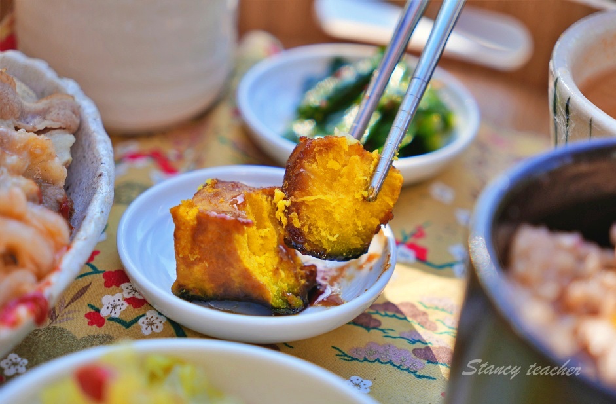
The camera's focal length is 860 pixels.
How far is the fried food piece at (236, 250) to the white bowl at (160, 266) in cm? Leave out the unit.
3.9
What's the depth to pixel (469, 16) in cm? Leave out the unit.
44.8
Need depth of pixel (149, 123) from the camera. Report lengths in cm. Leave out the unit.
36.0
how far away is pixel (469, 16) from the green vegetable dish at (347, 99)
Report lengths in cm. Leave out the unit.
9.1
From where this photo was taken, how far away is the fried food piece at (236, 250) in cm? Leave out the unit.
26.6
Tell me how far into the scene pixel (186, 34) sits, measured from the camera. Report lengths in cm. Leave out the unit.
34.6
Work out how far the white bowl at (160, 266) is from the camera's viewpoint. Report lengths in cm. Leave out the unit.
29.2
